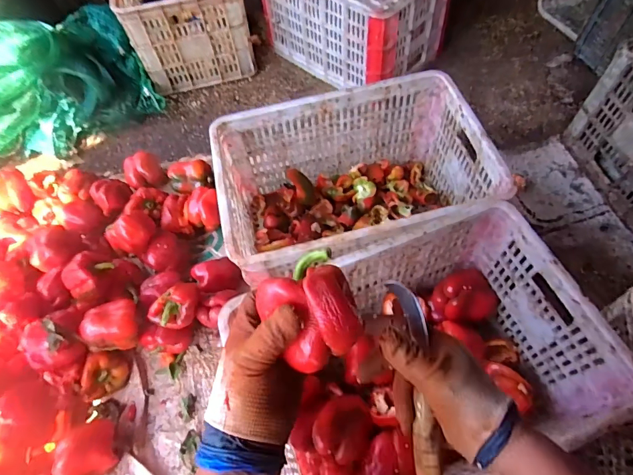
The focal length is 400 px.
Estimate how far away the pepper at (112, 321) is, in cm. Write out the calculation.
Endpoints: (79, 326), (139, 326)
Real size ≈ 12.1 cm
Size in pixels = 139 - 79 = 60 px
Distance = focal length × real size / size in pixels = 400 × 12.1 / 60 = 80.7 cm
